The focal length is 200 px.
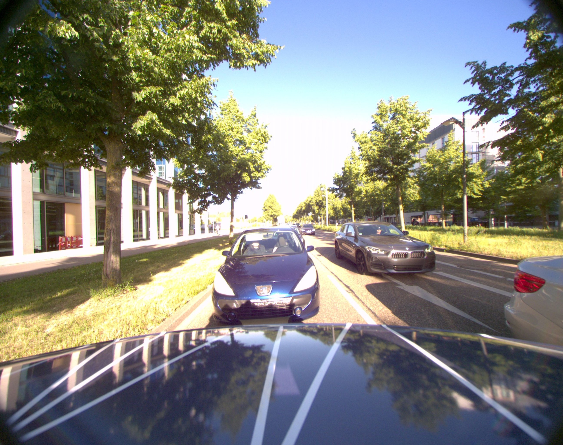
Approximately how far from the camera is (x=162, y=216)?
29741mm

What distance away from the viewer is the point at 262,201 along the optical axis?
5293cm

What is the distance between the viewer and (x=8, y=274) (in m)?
7.29

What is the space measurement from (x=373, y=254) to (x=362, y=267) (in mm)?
549

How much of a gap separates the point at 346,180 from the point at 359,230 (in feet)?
67.0

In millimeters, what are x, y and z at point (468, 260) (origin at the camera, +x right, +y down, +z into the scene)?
(7237, 1399, 7699)

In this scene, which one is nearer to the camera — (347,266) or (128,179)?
(347,266)

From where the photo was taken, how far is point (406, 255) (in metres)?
4.93

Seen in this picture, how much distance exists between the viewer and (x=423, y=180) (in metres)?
26.1

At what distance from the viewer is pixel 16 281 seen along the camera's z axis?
6422mm

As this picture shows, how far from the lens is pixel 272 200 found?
175 ft

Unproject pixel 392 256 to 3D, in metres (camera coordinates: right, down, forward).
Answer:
(2.75, 0.80, 4.95)

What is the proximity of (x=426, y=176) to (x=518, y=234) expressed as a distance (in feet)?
42.7

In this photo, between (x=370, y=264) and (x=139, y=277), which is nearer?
(x=370, y=264)

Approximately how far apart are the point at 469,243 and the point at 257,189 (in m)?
13.9

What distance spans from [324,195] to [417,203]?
19816 mm

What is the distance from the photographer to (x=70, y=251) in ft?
43.6

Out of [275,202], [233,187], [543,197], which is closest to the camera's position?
[233,187]

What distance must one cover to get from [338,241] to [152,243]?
18.1 m

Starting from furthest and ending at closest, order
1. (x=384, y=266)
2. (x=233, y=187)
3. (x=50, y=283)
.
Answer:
(x=233, y=187) → (x=50, y=283) → (x=384, y=266)

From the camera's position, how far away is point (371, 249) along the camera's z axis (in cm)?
533

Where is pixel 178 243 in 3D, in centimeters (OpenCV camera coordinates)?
(-1011, 179, 1910)

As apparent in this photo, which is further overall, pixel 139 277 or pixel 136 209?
pixel 136 209
